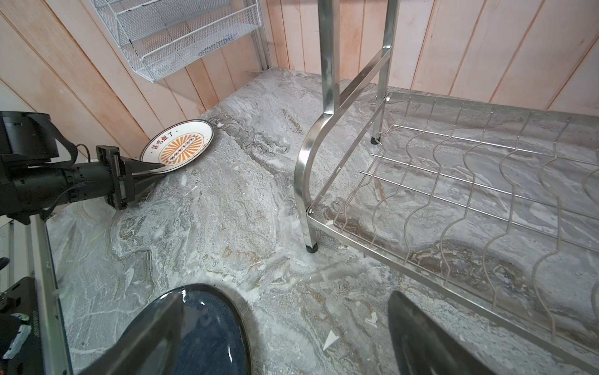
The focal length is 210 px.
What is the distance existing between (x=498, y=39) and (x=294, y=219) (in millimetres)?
453

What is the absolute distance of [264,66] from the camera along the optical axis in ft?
2.465

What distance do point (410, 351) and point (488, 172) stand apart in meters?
0.341

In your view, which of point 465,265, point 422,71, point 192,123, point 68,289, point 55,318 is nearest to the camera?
point 465,265

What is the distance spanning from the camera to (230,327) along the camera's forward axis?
0.229 m

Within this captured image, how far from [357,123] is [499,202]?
250 millimetres

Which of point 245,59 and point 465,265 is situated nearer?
point 465,265

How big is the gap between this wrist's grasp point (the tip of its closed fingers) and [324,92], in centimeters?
16.8

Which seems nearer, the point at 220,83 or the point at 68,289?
the point at 68,289

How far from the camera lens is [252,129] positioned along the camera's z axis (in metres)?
0.495

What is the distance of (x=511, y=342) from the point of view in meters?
0.192

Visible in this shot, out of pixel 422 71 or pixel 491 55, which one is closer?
pixel 491 55

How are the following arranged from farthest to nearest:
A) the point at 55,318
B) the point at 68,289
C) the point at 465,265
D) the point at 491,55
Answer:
the point at 491,55 > the point at 68,289 > the point at 55,318 > the point at 465,265

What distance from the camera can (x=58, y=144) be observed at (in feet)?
1.009

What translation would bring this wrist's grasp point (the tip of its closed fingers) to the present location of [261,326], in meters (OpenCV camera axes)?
(-0.025, 0.101, 0.143)

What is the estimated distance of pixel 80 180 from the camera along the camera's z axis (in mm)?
318

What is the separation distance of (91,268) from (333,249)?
1.244 ft

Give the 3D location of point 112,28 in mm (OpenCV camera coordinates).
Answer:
(-351, -296, 426)

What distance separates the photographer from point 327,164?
0.377 m

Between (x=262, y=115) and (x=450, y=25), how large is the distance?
407 millimetres

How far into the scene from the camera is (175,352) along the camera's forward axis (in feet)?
0.256

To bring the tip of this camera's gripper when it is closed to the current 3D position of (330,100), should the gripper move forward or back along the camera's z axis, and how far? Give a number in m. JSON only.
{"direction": "forward", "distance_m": 0.103}

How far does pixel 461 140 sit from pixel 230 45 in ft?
2.139

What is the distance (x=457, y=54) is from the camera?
404mm

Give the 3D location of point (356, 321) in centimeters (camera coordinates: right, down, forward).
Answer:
(7.6, 13.8, 22.4)

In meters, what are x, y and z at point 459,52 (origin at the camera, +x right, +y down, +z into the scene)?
(0.337, -0.235, 0.402)

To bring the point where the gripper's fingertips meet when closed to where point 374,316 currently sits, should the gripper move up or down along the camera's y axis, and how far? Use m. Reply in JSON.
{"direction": "down", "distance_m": 0.082}
